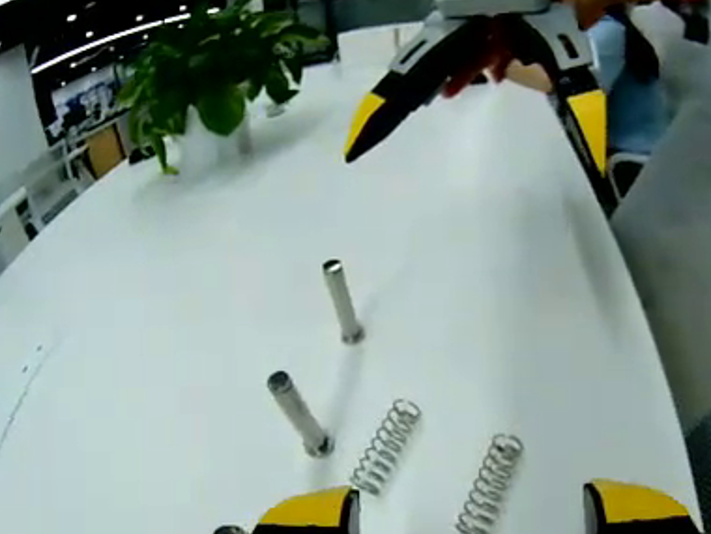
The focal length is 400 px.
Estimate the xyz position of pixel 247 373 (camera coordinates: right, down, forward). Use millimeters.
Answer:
(-77, 70, 260)

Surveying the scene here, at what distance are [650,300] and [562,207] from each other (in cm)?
13.6

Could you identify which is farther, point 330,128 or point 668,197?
point 330,128

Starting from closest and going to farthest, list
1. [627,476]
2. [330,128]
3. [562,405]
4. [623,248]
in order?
[627,476]
[562,405]
[623,248]
[330,128]

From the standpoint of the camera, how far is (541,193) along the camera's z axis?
373 millimetres

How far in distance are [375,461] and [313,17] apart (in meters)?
5.947

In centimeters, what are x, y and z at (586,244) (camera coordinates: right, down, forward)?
(19.1, -2.2, 29.2)

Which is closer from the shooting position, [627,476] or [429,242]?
[627,476]

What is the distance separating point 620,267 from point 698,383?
0.377ft

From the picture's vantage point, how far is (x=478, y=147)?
0.506 meters

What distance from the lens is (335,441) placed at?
0.204m

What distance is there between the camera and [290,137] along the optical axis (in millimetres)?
708

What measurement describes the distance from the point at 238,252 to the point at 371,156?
238 mm

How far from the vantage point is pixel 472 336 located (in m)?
0.241

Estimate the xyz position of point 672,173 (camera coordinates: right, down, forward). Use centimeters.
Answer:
(25.0, -8.6, 24.1)

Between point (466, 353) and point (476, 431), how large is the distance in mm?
56

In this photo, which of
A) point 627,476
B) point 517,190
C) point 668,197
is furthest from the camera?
point 517,190

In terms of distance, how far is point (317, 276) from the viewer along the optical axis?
13.05 inches

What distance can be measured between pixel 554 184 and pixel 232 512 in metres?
0.418

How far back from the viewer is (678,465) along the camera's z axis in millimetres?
132

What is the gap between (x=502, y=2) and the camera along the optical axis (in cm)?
20.4

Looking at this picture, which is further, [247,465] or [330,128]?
[330,128]

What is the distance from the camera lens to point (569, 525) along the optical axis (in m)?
0.131
